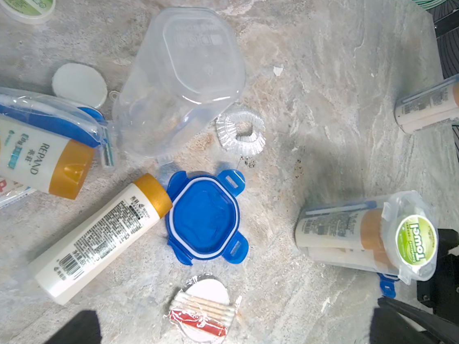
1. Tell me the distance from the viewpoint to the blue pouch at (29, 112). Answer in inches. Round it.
8 in
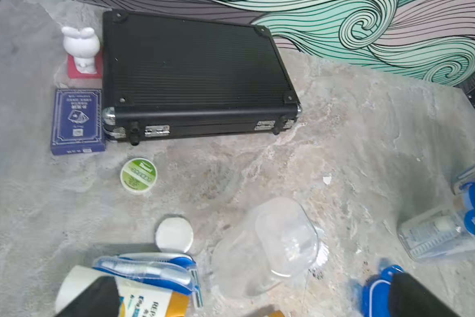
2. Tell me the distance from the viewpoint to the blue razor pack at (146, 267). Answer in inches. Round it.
11 in
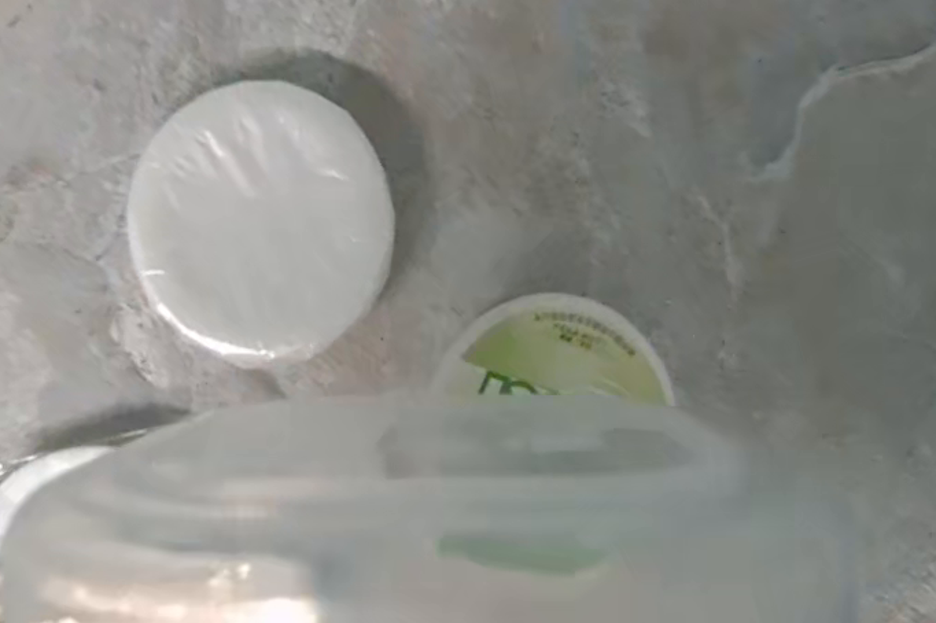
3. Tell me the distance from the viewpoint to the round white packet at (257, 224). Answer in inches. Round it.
7 in
